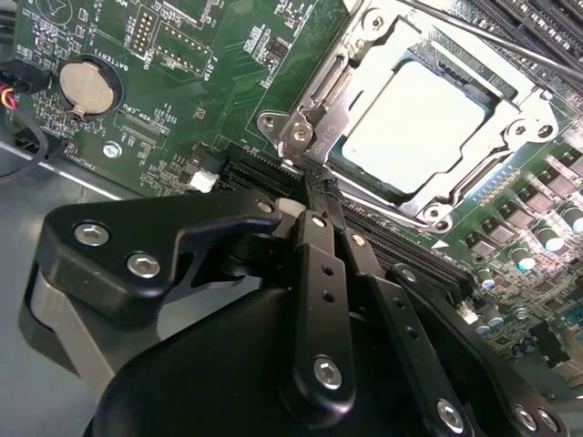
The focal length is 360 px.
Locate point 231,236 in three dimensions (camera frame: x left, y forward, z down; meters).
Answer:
(0.016, 0.103, 0.006)

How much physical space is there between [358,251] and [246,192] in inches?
1.61

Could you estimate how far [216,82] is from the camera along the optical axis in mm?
137

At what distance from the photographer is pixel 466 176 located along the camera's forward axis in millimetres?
150

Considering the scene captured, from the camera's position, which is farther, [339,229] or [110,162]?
[110,162]

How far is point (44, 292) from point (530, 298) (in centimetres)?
22.2

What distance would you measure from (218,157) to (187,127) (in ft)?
0.07

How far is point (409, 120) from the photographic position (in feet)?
0.44

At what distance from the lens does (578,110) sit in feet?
0.45

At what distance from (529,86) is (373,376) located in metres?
0.12

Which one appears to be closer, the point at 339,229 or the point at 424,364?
the point at 424,364

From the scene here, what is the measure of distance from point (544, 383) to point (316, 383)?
0.692 feet

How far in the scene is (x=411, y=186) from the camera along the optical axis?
0.15 m

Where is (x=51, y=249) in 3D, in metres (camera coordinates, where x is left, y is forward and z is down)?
(0.044, 0.066, 0.006)

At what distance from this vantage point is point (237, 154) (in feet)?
0.50

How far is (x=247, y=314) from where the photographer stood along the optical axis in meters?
0.08

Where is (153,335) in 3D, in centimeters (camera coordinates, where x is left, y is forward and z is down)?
(2.6, 7.0, 2.3)

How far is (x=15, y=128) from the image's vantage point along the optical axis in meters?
0.15

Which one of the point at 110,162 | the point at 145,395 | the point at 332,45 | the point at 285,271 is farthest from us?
the point at 110,162

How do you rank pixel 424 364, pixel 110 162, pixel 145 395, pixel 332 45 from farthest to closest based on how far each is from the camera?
pixel 110 162 > pixel 332 45 > pixel 424 364 > pixel 145 395

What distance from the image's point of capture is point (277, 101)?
14.0cm

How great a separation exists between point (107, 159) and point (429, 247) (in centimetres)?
15.7

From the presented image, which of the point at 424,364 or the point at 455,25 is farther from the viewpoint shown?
the point at 455,25
